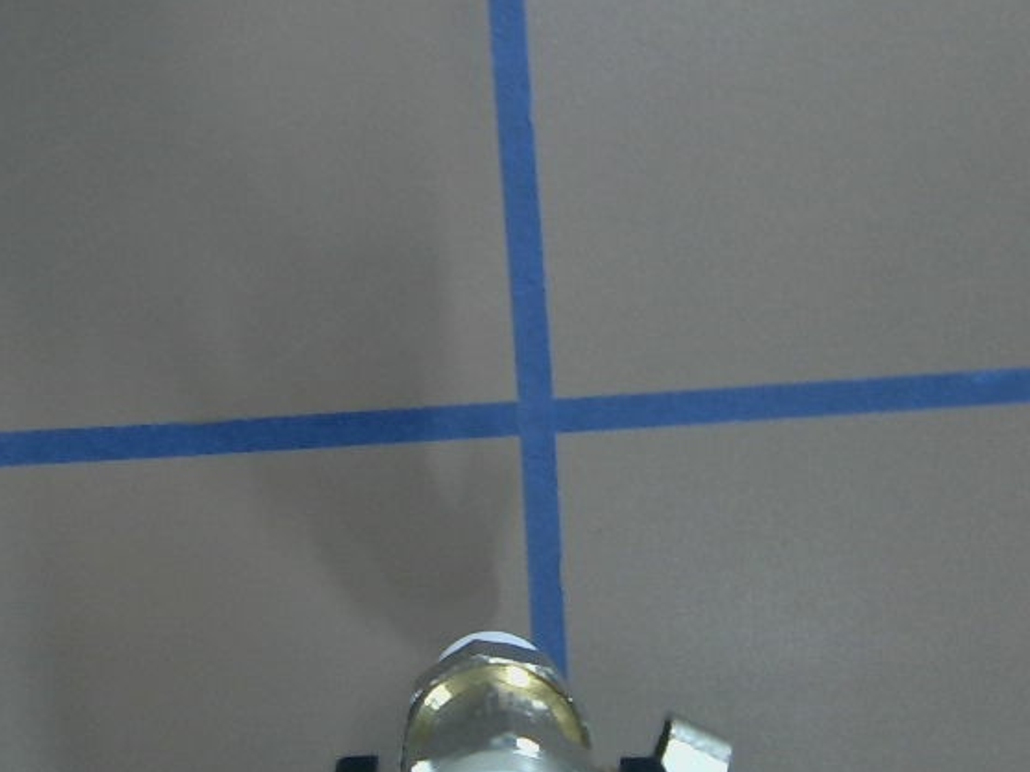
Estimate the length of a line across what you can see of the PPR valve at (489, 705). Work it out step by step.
Real size ≈ 3.9 cm
Opposite edges: (410, 705), (576, 705)
Size in the image = 576 - 410 = 166 px
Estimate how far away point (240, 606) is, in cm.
24.9
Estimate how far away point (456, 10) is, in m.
0.237
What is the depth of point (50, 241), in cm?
24.4
